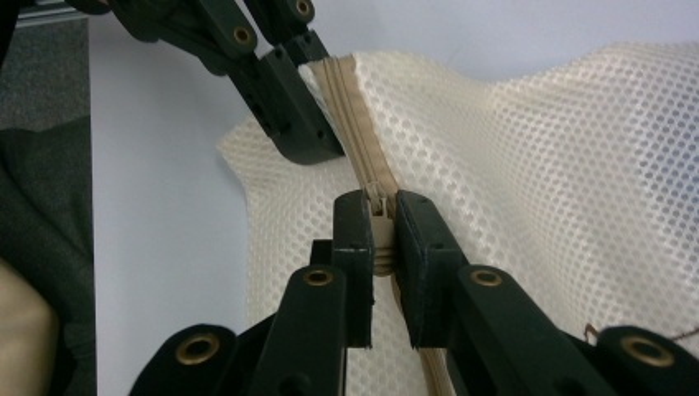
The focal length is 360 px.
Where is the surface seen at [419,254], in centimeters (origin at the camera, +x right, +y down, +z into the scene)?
(1.5, 1.2, 7.4)

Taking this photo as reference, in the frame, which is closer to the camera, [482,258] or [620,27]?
[482,258]

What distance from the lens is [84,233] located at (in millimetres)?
231

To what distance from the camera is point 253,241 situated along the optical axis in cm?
15.2

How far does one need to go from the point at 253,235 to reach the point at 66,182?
17.8cm

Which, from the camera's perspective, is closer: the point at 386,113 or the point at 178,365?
the point at 178,365

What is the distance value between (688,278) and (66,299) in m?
0.309

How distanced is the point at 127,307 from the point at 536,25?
0.259m

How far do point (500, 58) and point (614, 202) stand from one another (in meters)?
0.099

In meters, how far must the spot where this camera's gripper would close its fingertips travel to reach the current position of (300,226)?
0.031

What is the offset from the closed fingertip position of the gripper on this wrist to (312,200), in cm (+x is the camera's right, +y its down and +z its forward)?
(-2.2, -0.6, 1.6)

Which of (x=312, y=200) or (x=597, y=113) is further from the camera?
(x=597, y=113)

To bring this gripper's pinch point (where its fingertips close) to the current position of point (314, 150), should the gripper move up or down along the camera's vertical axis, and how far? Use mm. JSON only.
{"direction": "up", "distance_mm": 22}

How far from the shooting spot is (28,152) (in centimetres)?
24.9

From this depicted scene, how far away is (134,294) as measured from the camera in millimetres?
146

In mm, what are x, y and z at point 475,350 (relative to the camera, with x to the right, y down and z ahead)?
(23, 28, 65)

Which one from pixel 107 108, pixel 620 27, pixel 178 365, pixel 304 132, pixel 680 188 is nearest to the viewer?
pixel 178 365

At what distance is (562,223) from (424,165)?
9.5 centimetres

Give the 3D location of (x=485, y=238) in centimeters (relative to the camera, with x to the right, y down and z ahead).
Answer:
(3.8, 1.1, 9.9)

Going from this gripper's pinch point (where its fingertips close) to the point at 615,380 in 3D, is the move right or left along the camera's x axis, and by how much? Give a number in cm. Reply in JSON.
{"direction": "right", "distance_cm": 3.1}

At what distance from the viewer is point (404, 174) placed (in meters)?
0.098

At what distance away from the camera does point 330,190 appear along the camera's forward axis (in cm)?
12.2

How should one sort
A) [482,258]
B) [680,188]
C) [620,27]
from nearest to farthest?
[482,258], [680,188], [620,27]

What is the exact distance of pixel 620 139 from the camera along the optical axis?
14.9cm

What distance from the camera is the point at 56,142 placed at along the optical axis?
0.257 metres

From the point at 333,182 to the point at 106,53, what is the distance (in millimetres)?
159

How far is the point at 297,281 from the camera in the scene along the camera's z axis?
68mm
